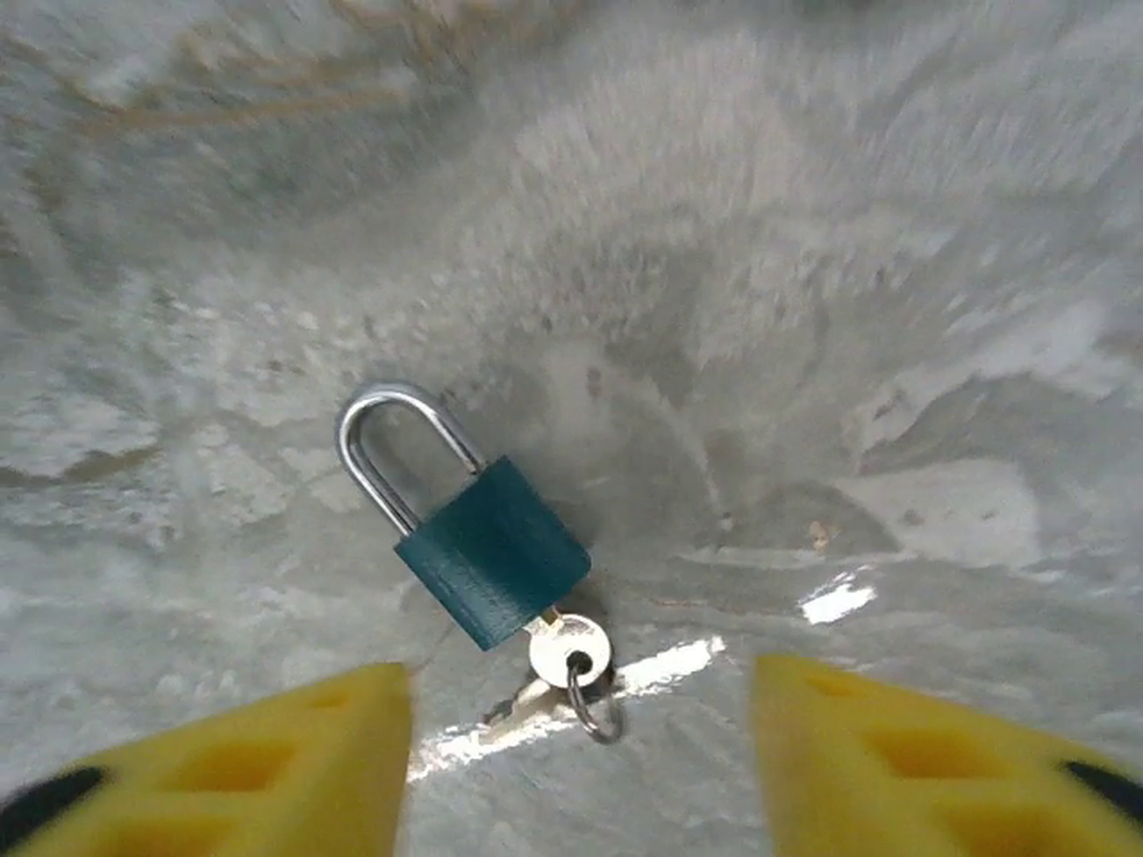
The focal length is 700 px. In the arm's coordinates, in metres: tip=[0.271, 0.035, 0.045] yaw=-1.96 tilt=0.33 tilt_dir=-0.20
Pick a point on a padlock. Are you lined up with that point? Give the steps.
Padlock: at (493, 552)
Going straight down, the gripper lands at: (593, 599)
Error right in the picture ≈ -0.017 m
Error up in the picture ≈ 0.012 m
Picture right, in the arm's axes = (cos(yaw), sin(yaw)) = (cos(-1.96), sin(-1.96)) = (-0.379, -0.925)
Picture up, in the arm's axes = (-sin(yaw), cos(yaw)) = (0.925, -0.379)
Move = error right × picture right + error up × picture up = -0.017 × (-0.379, -0.925) + 0.012 × (0.925, -0.379) = (0.018, 0.011) m
Goal = tip + move = (0.271, 0.035) + (0.018, 0.011) = (0.289, 0.046) m
Length of the move = √(0.018² + 0.011²) = 0.021 m
Lined up (within 0.02 m)? 0.021 ≥ 0.02, so no
